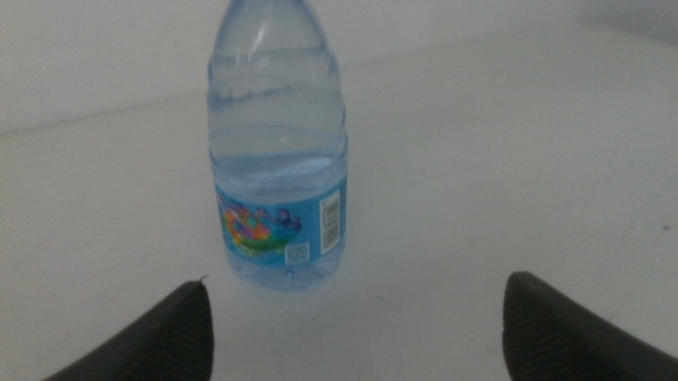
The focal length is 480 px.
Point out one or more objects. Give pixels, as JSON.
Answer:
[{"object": "bottle", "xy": [278, 159]}]

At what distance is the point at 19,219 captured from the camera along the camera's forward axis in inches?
12.14

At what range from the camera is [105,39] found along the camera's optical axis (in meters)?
0.406

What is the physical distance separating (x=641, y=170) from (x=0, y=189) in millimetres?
469

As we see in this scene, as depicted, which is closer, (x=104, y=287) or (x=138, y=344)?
(x=138, y=344)

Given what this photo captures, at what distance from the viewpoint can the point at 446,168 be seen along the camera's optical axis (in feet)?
1.204

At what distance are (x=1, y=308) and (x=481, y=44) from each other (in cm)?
57.3

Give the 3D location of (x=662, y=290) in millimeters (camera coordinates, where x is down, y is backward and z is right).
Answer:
(55, -263, 177)

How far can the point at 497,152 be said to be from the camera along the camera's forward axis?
391 millimetres

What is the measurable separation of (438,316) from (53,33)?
0.364m

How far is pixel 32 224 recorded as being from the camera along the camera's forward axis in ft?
0.999

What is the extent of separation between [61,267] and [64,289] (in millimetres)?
19

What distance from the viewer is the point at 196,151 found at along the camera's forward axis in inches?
15.07

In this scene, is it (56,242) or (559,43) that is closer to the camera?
(56,242)

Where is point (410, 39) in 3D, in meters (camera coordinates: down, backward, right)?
(-0.180, -0.574, 0.085)

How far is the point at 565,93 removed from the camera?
1.615 feet

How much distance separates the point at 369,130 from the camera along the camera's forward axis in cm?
41.6

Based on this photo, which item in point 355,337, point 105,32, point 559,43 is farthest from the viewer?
point 559,43
